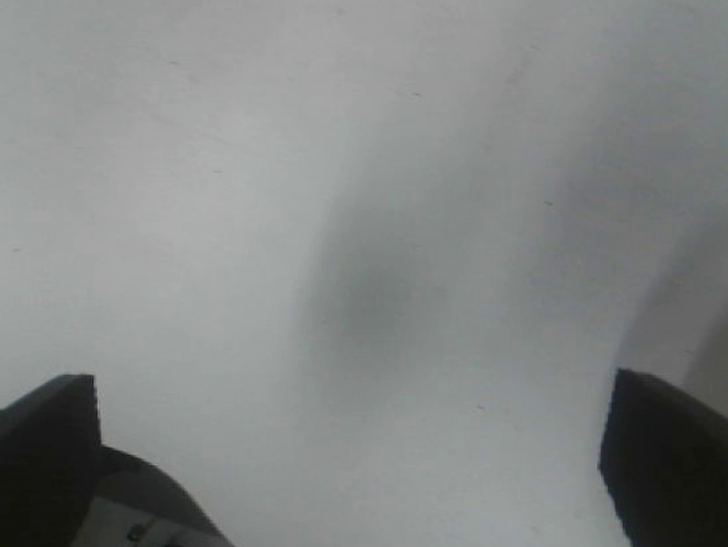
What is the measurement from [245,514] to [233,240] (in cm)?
9.9

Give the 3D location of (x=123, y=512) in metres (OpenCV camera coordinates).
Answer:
(-0.086, 0.085, 0.242)

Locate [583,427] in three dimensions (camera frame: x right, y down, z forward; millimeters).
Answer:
(75, 52, 233)

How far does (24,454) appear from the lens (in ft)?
0.31

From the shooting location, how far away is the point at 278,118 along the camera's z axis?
218mm

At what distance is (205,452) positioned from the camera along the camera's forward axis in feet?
0.78

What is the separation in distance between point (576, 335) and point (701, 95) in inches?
3.37

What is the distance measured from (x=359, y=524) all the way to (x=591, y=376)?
96 millimetres

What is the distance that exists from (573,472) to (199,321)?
139 millimetres

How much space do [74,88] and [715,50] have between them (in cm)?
20.6

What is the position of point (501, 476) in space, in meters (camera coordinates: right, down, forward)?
(0.048, 0.071, 0.237)

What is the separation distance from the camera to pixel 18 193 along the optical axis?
0.23m

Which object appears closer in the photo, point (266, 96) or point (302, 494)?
point (266, 96)

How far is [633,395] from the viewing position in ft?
0.37

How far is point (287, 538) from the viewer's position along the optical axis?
0.798 ft

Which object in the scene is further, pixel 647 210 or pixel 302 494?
pixel 302 494

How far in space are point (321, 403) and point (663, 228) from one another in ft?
0.42

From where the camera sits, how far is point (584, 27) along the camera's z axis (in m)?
0.21

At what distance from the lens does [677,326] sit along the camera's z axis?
0.23 m

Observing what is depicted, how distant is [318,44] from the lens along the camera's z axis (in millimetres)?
214

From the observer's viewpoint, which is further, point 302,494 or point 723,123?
point 302,494
